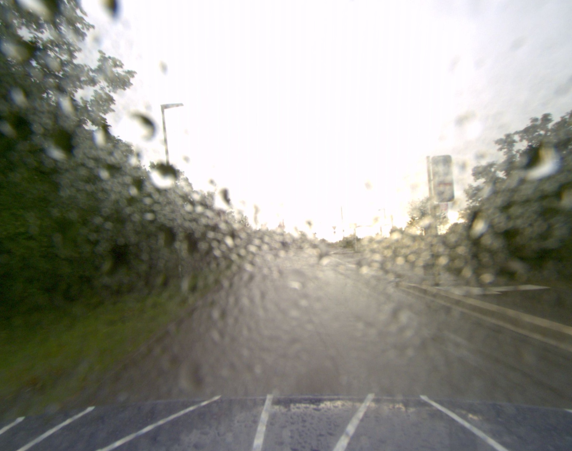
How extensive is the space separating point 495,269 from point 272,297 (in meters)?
7.20

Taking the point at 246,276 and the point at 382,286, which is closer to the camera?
the point at 382,286

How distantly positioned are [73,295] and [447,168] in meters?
11.2

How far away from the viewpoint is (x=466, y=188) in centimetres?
1261

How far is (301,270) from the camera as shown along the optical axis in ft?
50.6

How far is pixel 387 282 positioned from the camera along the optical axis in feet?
33.7

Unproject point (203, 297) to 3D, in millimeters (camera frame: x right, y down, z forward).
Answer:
(-2381, 2052, 8245)

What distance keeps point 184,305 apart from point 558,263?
9950 millimetres

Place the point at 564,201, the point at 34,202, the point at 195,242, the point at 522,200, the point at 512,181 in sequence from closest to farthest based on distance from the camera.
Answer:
the point at 34,202, the point at 564,201, the point at 522,200, the point at 512,181, the point at 195,242

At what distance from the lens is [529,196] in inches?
324

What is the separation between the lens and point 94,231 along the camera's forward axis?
8348 millimetres

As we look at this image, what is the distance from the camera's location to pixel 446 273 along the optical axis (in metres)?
11.5

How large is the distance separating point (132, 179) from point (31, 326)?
7.55 meters

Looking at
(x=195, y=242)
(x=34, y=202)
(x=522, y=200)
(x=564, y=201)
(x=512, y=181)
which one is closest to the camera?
(x=34, y=202)

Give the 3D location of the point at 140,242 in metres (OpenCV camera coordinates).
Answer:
(-4.30, 0.52, 8.48)

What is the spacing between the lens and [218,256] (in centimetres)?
1736

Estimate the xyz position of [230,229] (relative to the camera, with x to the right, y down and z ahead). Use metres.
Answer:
(-3.72, 0.31, 19.44)

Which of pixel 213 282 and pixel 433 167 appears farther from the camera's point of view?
pixel 213 282

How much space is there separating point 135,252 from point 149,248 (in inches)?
17.1

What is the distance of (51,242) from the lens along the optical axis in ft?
18.2

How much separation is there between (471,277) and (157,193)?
37.2 ft

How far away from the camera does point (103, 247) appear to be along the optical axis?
8.09m

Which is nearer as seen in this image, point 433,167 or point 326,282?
point 433,167
